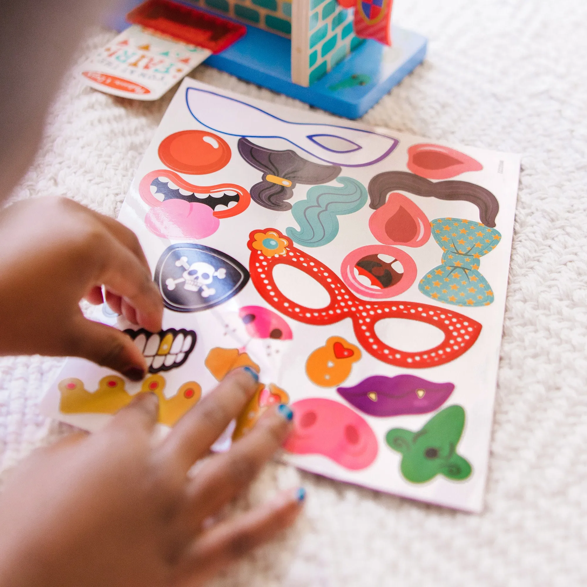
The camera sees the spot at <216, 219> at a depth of 0.385m.
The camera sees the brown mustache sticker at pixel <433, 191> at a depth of 0.398m.
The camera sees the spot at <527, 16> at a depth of 0.493m.
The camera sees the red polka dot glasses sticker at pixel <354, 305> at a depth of 0.355m.
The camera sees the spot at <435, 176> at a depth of 0.404m.
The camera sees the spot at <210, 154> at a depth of 0.411m.
